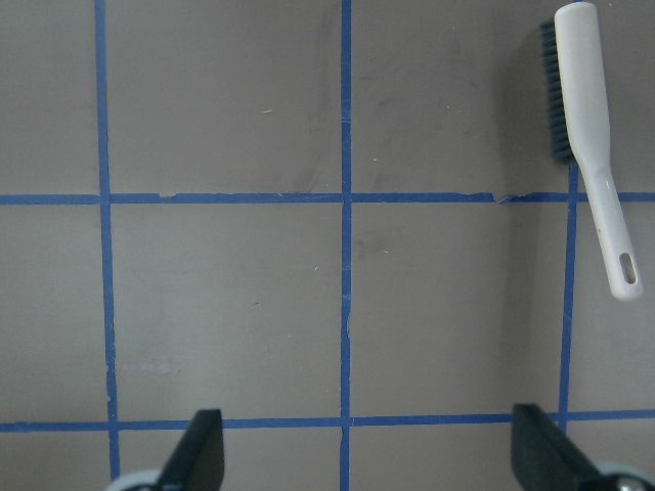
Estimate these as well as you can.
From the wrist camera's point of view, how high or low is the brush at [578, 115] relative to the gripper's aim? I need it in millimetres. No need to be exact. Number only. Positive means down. -150
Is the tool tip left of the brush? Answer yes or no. yes
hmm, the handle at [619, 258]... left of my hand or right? right
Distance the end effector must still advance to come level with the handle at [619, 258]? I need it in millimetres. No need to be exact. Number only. 267
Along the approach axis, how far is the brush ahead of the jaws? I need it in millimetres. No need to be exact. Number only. 295
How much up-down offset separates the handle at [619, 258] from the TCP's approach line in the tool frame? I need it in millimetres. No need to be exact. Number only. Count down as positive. -20
